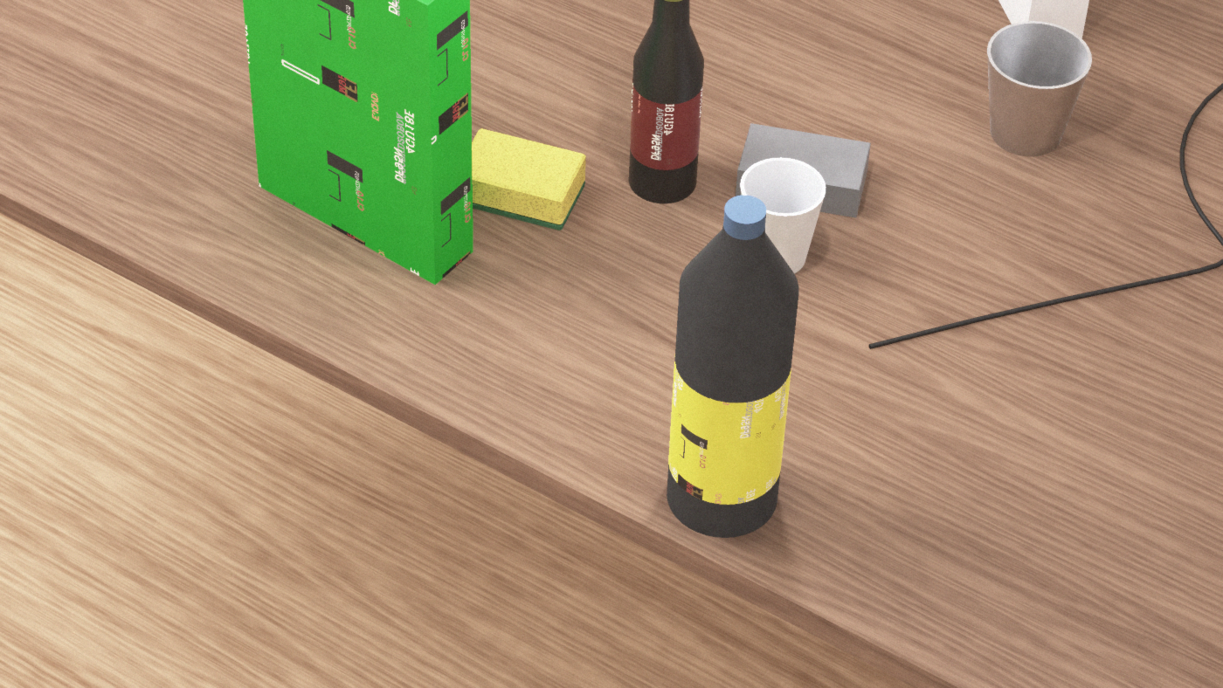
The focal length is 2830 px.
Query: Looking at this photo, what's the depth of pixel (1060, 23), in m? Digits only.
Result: 2.63
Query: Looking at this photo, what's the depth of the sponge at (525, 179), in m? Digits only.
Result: 2.44
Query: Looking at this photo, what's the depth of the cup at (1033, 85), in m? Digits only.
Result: 2.56
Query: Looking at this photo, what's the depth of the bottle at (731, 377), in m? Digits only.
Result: 2.08
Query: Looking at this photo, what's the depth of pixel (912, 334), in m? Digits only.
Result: 2.37
